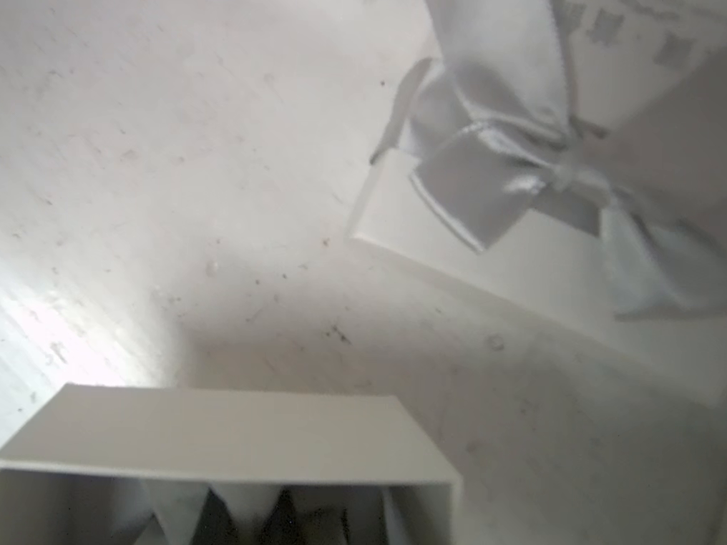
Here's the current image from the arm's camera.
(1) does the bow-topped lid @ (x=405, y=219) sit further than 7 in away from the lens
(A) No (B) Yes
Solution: (A) No
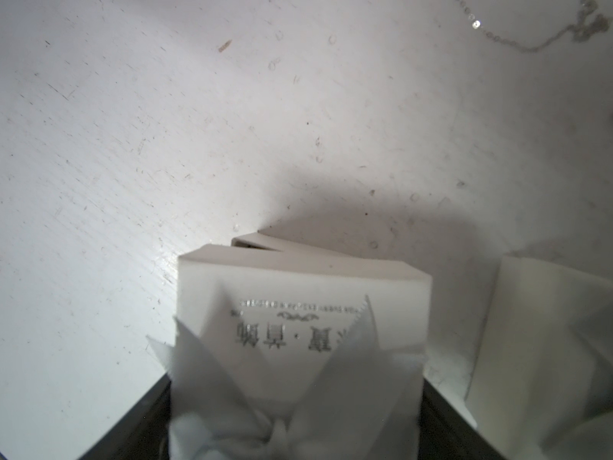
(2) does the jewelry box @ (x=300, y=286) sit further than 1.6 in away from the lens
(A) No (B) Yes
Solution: (B) Yes
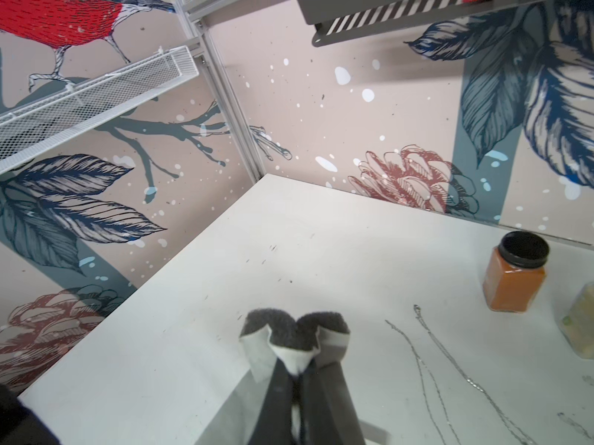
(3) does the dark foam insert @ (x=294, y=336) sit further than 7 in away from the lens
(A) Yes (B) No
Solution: (B) No
